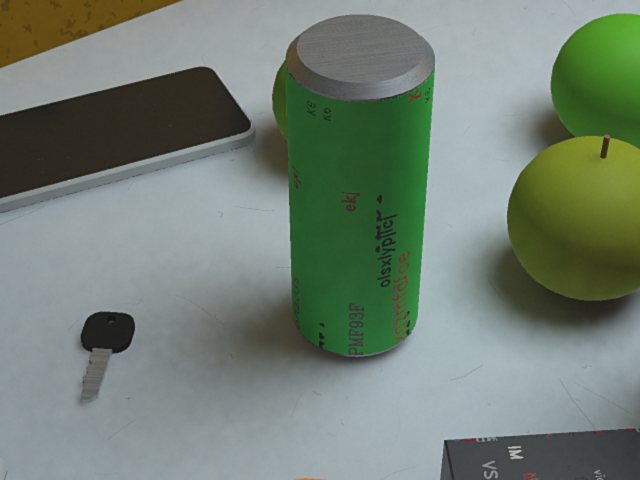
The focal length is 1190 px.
distance camera the ball at (600, 79)
Answer in a sentence.

The ball at (600, 79) has a depth from the camera of 55.1 centimeters.

what depth is the key at (103, 347) at
Answer in a sentence.

The z-distance from the camera to the key at (103, 347) is 49.0 centimeters.

What is the true 3D distance from the ball at (600, 79) to the spot at (75, 224)? Answer in a sentence.

Between the ball at (600, 79) and the spot at (75, 224), the distance is 25.3 centimeters.

I'd like the distance from the camera to the can at (357, 180). Answer in a sentence.

From where the picture was taken, the can at (357, 180) is about 42.4 centimeters away.

From this vantage point, how far off is the spot at (541, 256)? Answer in a sentence.

From the viewpoint of this photo, the spot at (541, 256) is 48.5 centimeters away.

Can you see whether the spot at (359, 37) or the spot at (631, 16) is farther from the camera? Answer in a sentence.

From the camera's viewpoint, the farther of the spot at (359, 37) and the spot at (631, 16) is the spot at (631, 16).

Checking: how far is the spot at (590, 451) from my camera right now? Answer in a sentence.

From the look of it, the spot at (590, 451) is 41.5 centimeters from the camera.

